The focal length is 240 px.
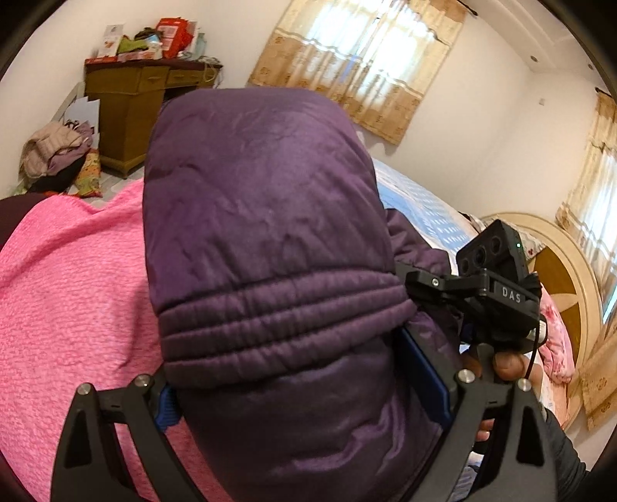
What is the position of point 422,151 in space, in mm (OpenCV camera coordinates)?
(1105, -1024, 1791)

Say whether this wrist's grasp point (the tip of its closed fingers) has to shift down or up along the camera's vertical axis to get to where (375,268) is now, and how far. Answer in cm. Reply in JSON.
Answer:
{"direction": "up", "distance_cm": 3.3}

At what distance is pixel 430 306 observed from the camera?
113 millimetres

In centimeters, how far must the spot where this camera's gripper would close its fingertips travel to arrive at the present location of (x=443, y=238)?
78.0

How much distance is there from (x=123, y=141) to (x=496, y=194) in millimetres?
2822

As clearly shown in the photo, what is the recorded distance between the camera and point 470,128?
153.6cm

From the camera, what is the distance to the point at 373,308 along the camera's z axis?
75mm

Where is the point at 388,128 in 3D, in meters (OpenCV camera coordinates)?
(0.744, -1.140, 1.681)

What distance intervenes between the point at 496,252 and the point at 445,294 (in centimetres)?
9.8

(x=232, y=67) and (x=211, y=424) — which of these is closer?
(x=211, y=424)

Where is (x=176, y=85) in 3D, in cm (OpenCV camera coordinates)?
(-84.7, -120.5, 110.6)

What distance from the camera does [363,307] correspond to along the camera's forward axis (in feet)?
0.237

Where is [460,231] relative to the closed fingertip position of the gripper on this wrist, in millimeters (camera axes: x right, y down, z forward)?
(767, -188, 820)

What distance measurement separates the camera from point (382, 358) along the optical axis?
0.080m

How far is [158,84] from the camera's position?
2.927 ft

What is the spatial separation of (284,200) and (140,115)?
1.481m

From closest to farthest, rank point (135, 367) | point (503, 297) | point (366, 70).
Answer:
1. point (503, 297)
2. point (135, 367)
3. point (366, 70)

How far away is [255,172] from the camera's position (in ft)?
0.232

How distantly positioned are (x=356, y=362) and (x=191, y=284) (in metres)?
0.056

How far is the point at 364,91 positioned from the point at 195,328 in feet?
6.856

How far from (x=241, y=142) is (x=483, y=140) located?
8.600ft

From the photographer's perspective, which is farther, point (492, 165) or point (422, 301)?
point (492, 165)

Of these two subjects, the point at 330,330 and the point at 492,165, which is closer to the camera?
the point at 330,330

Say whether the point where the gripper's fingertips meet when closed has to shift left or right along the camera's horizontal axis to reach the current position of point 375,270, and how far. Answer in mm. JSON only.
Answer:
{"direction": "right", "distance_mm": 26}

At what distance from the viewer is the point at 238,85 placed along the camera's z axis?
61.37 inches

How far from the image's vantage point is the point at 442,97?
1434 millimetres

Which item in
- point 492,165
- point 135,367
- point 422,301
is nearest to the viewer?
point 422,301
